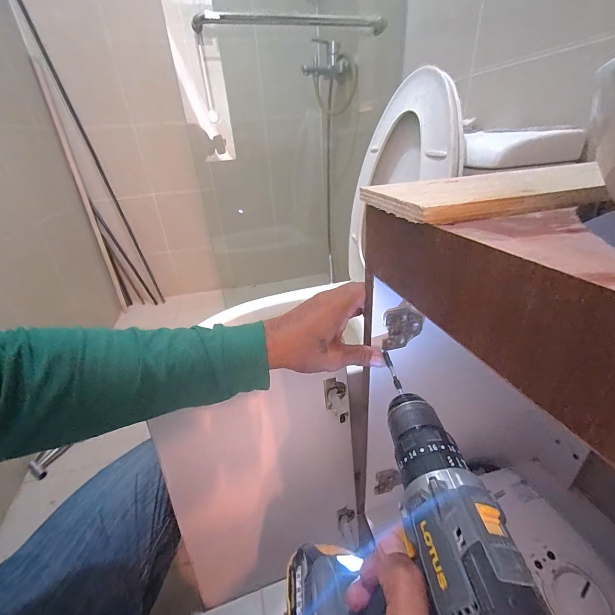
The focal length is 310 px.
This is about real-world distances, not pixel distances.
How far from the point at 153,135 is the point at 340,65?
86.4cm

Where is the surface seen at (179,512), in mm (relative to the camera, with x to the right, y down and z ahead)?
(-223, 358, 538)

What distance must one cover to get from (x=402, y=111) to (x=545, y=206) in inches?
17.02

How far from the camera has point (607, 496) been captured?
1.639 feet

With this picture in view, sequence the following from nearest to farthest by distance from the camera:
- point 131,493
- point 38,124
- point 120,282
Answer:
1. point 131,493
2. point 38,124
3. point 120,282

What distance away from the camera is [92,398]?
284 millimetres

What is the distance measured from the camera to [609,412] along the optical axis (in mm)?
127

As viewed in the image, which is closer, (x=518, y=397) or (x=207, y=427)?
(x=207, y=427)

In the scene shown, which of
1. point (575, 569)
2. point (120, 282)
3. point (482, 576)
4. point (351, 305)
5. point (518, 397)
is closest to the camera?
point (482, 576)

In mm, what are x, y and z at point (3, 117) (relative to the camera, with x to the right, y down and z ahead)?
(-1103, -690, 1118)

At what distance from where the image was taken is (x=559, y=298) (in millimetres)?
139

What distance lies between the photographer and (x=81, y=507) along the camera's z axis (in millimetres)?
462

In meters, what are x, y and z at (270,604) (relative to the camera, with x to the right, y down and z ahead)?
(-0.071, 0.568, 0.590)

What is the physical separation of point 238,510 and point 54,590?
10.57 inches

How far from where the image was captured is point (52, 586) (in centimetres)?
38.2

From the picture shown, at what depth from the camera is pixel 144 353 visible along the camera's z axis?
0.30 metres

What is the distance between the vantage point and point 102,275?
157.8 centimetres

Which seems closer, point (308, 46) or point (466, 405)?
point (466, 405)

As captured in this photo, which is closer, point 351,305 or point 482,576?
point 482,576

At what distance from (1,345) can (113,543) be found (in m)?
0.36

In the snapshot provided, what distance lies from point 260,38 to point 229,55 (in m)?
0.16

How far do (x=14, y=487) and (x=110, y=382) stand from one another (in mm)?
845

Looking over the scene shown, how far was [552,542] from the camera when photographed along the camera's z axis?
0.41 metres
